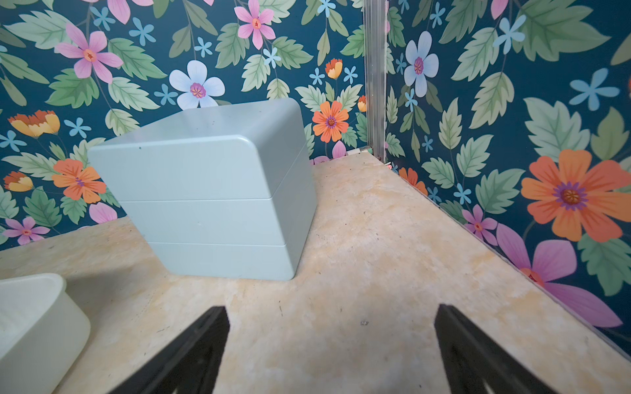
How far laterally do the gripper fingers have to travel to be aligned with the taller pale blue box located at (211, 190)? The left-right offset of the taller pale blue box located at (211, 190) with respect to the end effector is 10.0 cm to the left.
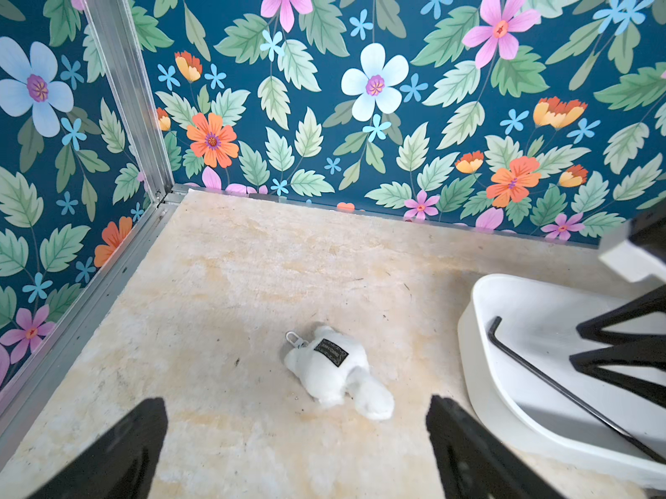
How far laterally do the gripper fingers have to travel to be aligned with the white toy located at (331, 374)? The left-right offset of the white toy located at (331, 374) with respect to the end effector is 2.4 cm to the right.
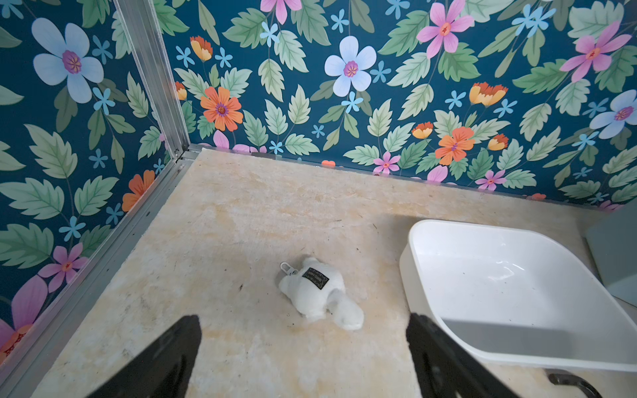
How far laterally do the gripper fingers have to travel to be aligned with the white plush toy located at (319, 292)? The left-right offset of the white plush toy located at (319, 292) with respect to the end effector is 1.0 cm to the right.
